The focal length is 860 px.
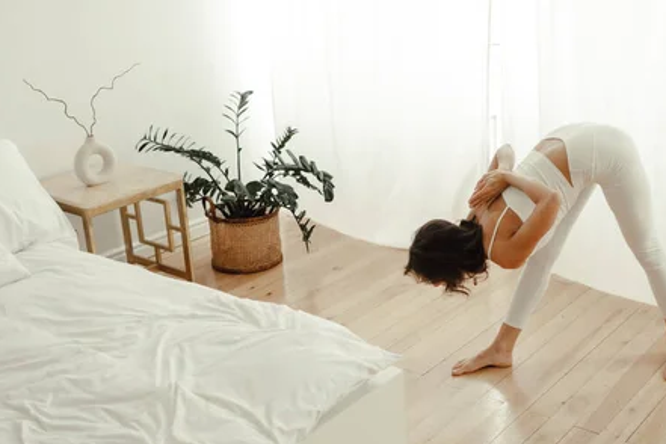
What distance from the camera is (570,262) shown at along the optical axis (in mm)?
3655

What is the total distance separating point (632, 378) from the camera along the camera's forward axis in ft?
9.48

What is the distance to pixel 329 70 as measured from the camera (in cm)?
431

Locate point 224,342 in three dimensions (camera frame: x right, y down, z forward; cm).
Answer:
(-31, 34, 245)

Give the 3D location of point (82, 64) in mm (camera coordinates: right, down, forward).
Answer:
(-1084, -683, 3819)

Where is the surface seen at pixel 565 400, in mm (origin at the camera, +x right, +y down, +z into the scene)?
(762, 587, 2791)

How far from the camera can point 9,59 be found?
11.7ft

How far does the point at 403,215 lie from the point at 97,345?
2.05 metres

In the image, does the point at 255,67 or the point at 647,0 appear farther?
the point at 255,67

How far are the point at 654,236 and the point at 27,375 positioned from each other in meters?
1.97

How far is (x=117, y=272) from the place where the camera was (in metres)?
2.97

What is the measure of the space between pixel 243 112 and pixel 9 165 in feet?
5.02

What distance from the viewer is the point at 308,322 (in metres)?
2.58

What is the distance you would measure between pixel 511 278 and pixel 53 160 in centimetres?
205

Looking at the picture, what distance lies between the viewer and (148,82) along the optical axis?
410 cm

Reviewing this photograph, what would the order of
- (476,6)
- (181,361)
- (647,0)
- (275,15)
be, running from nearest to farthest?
(181,361), (647,0), (476,6), (275,15)

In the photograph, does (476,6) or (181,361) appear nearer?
(181,361)

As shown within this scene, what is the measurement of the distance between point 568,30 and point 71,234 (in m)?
2.07

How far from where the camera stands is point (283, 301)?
371 cm

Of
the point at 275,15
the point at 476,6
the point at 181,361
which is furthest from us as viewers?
the point at 275,15

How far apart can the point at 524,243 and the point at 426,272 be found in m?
0.30

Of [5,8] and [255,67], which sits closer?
[5,8]

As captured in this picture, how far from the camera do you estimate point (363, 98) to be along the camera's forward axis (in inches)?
166
